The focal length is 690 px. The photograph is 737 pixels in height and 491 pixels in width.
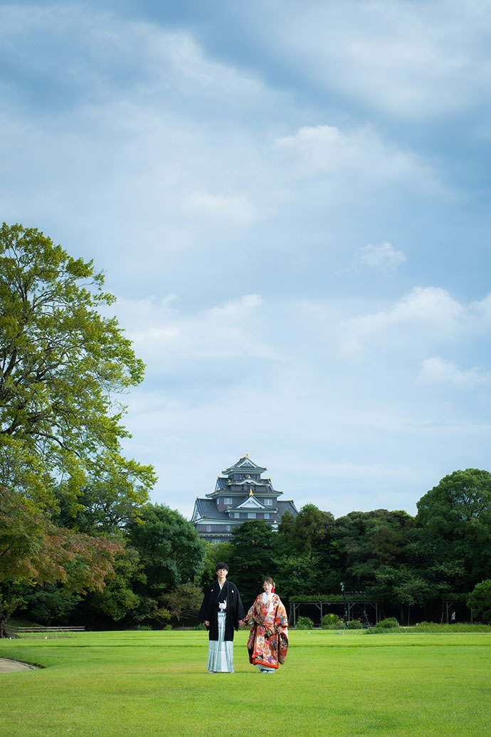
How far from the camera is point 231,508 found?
259 feet

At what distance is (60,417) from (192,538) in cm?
3301

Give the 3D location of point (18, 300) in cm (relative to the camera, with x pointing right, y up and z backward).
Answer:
(-561, 169, -1711)

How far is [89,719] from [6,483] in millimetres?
10184

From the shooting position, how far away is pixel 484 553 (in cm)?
4222

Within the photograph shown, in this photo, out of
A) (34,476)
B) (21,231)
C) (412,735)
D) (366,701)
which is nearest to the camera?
(412,735)

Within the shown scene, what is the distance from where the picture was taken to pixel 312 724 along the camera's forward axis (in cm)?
580

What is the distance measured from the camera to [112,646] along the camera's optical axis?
21.6m

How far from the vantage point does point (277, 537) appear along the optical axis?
175 feet

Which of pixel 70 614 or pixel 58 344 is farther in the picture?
pixel 70 614

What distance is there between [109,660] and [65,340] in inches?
295

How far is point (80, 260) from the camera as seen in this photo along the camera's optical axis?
17828 millimetres

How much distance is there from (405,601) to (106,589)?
18.4 m

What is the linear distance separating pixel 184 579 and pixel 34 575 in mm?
35669

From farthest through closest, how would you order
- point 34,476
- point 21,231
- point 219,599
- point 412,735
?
point 21,231 > point 34,476 > point 219,599 > point 412,735

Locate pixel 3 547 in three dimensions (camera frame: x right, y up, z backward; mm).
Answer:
(-5198, -3832, -14875)

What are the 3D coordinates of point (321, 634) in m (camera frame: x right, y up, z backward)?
(3.48, -12.20, -31.86)

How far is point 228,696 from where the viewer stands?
7691 millimetres

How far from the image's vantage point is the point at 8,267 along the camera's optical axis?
55.9 feet

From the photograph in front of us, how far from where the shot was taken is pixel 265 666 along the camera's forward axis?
10883 mm

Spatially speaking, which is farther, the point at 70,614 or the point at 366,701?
the point at 70,614

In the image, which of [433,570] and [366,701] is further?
[433,570]

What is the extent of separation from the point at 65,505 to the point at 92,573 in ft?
86.0
